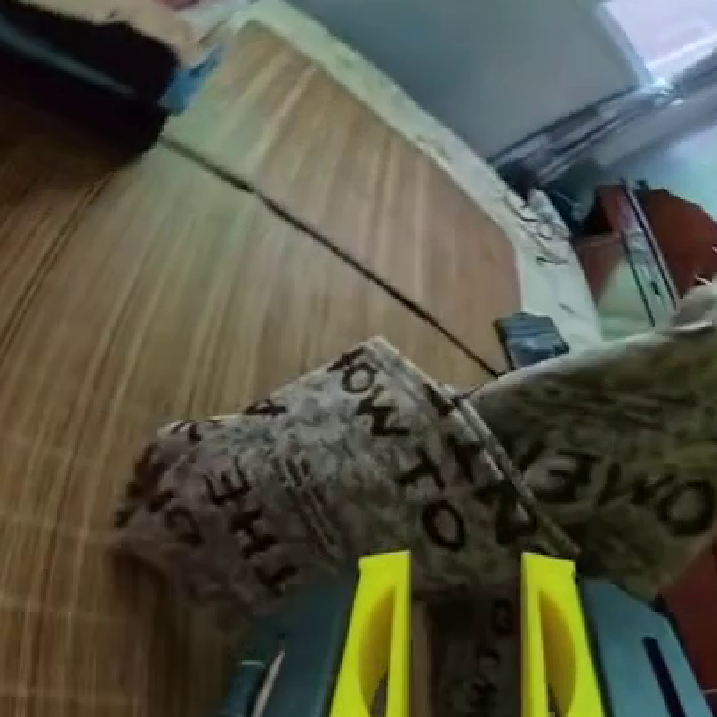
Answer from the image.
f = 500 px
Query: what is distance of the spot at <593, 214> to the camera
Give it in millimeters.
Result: Depth: 2121 mm.
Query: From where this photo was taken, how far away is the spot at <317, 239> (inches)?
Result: The camera is 34.5 in from the spot at <317, 239>.
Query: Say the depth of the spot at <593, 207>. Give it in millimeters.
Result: Around 2133 mm.
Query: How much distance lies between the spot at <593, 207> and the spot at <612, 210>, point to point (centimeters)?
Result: roughly 16.1 cm
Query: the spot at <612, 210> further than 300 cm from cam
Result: No.
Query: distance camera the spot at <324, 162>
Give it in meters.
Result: 1.027 m, roughly.
